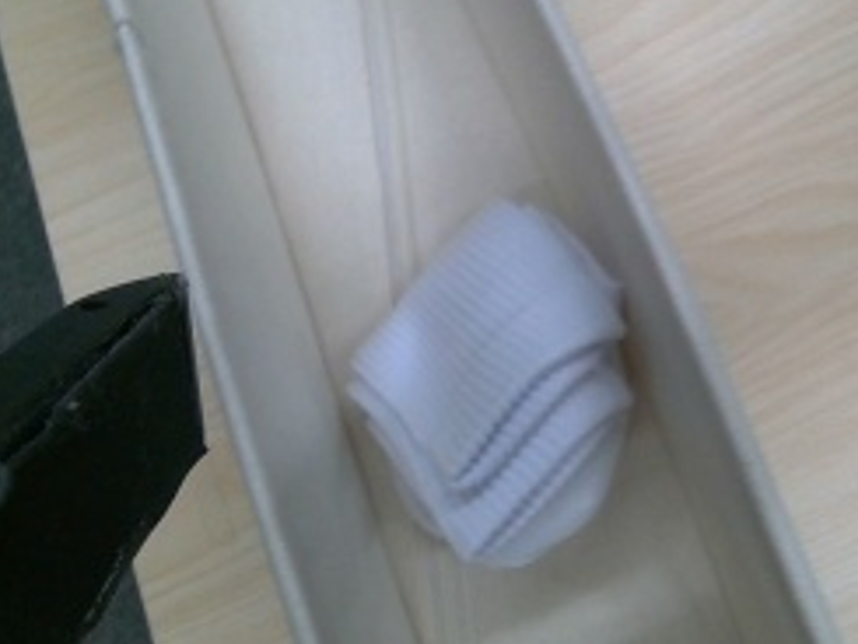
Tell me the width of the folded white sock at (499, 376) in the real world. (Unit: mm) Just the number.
84
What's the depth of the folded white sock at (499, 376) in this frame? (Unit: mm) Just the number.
206
